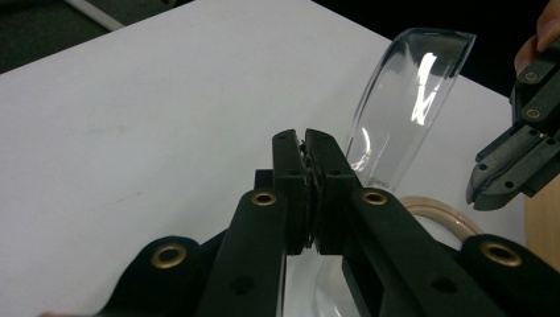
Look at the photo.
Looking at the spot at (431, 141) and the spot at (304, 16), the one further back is the spot at (304, 16).
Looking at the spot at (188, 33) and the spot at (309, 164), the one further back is the spot at (188, 33).
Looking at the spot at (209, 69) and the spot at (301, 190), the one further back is the spot at (209, 69).
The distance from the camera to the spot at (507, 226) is 302 millimetres.
